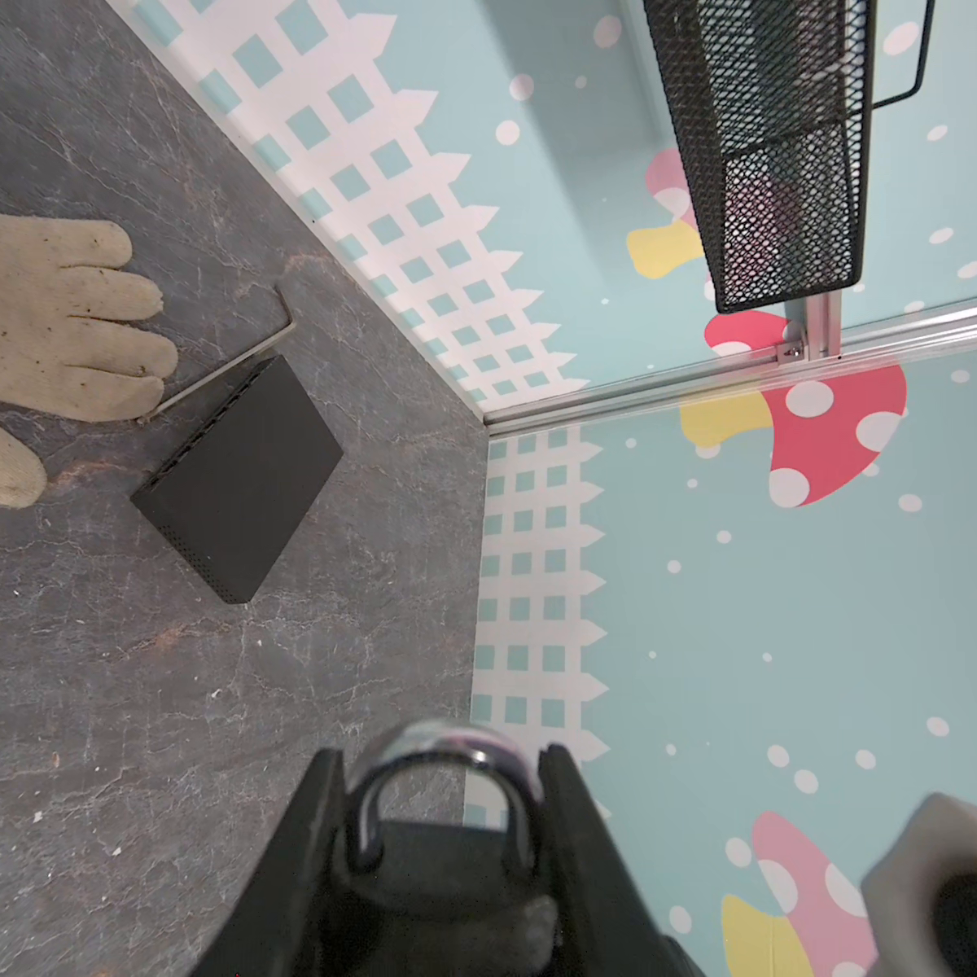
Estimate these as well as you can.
1. Using pixel coordinates with the origin at the top-left corner, does the padlock have a smaller x value than the bent hex key at <232, 365>?
no
2. Interpolating halfway from the padlock toward the bent hex key at <232, 365>, is the new point to the right or left of where you started?
left
3. If the gripper always grabs whichever remaining object is closest to the camera, would it grab the padlock earlier than the bent hex key at <232, 365>?
yes
4. If a radar at the camera scanned the scene, which of the padlock or the bent hex key at <232, 365> would give the shorter echo delay?
the padlock
